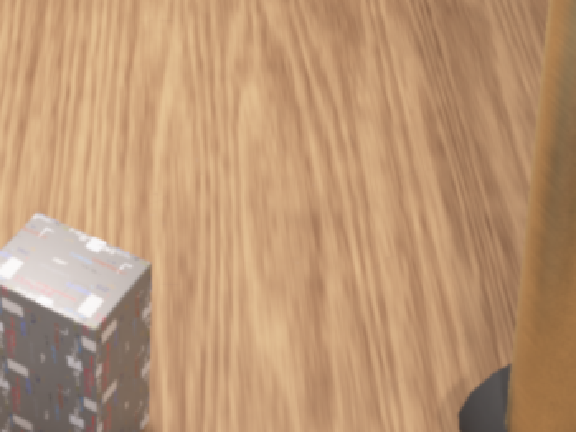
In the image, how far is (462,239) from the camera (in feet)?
3.40

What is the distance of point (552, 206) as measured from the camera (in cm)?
55.5

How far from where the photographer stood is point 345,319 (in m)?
0.96

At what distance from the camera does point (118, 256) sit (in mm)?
761

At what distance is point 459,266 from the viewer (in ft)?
3.33
